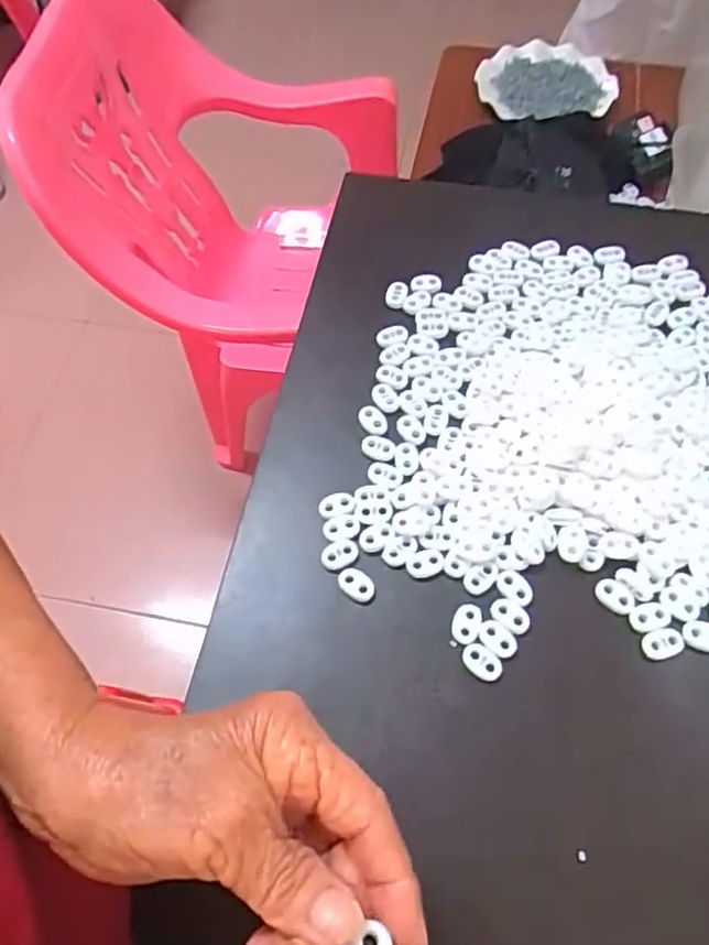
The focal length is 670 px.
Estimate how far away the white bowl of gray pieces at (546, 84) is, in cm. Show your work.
Edges: (474, 83), (615, 77)
Actual size ≈ 19.4 cm
Size in pixels = √((615 - 474)² + (83 - 77)²) = 141 px
Distance = focal length × actual size / size in pixels = 670 × 19.4 / 141 = 92.2 cm
